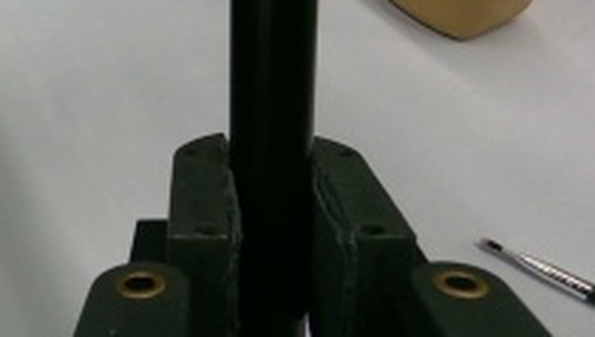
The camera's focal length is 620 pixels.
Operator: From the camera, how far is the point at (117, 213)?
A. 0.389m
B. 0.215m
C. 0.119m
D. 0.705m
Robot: B. 0.215m
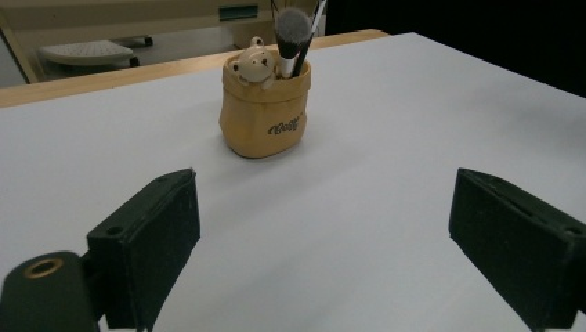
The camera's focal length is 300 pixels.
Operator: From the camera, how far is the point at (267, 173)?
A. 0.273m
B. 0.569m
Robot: A. 0.273m
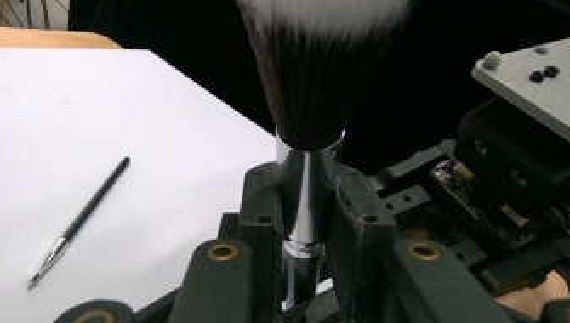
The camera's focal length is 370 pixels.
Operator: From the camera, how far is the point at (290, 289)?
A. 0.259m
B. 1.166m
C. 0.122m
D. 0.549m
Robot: C. 0.122m
